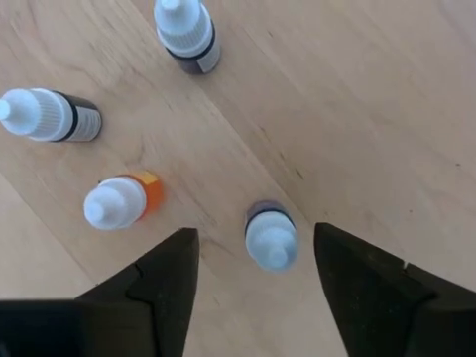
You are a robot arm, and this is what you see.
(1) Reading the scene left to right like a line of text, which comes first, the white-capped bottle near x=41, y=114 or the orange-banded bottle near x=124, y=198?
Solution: the white-capped bottle
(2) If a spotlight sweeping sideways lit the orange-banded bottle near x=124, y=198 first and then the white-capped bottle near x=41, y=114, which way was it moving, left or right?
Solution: left
